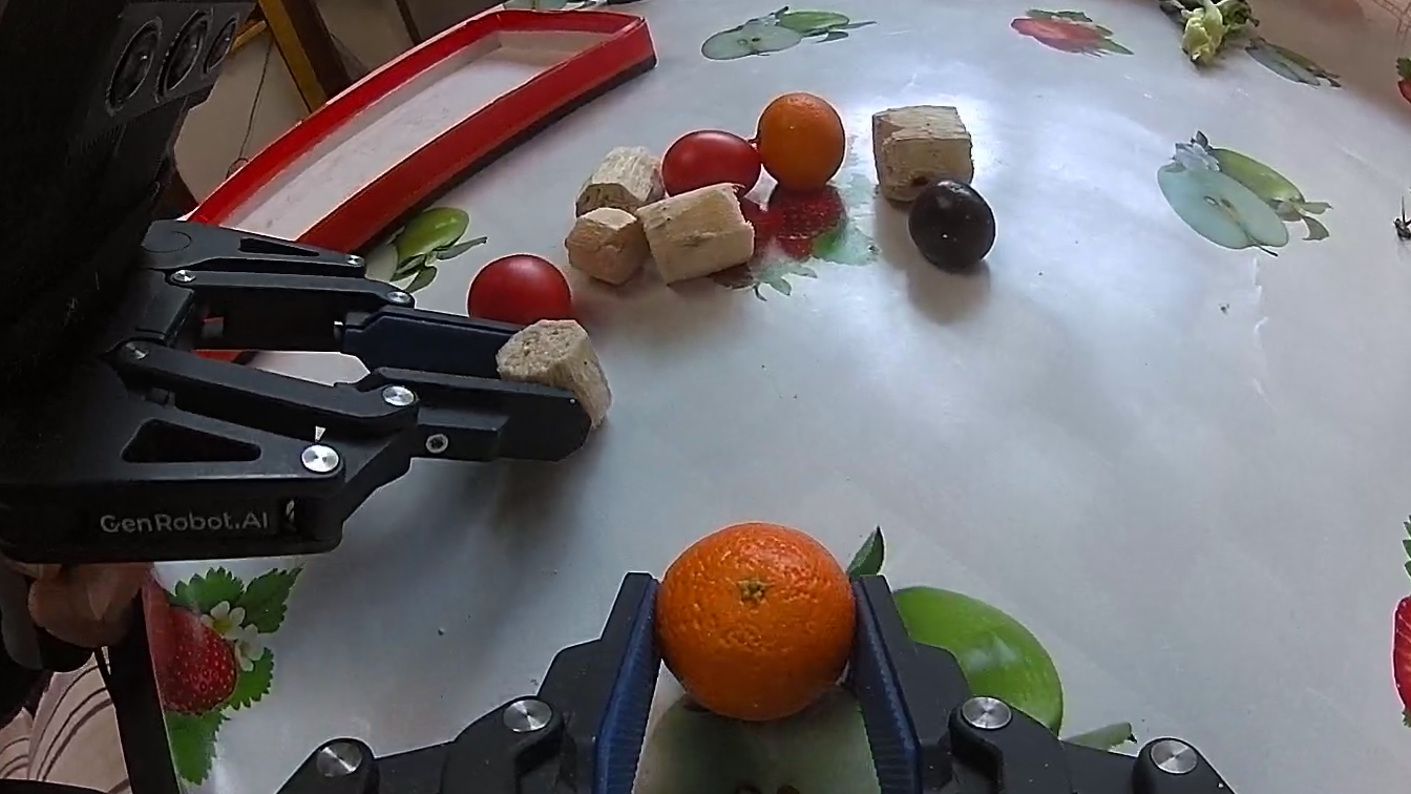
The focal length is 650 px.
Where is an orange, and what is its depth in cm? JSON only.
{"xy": [756, 620], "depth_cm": 10.1}
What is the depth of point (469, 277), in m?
0.23
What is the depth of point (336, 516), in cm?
9.6
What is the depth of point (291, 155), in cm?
34.1
